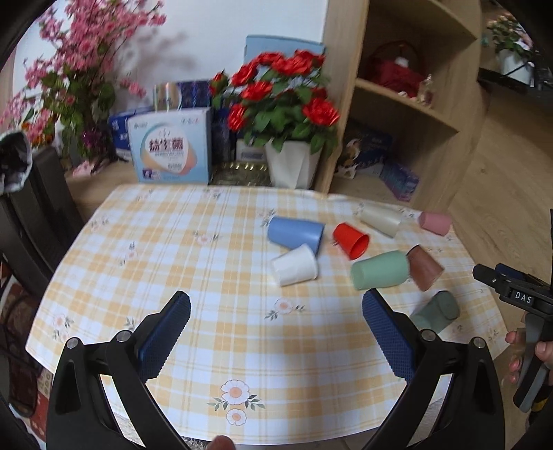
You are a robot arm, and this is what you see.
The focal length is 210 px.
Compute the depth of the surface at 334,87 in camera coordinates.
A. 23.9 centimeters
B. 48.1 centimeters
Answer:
B
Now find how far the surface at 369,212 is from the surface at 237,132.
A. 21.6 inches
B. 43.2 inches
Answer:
A
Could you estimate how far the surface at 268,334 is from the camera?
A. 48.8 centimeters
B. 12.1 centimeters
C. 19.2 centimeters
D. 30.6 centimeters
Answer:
D
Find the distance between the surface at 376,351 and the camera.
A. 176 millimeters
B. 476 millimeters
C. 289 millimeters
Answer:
C
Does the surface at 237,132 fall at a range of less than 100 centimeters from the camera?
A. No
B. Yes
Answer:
B
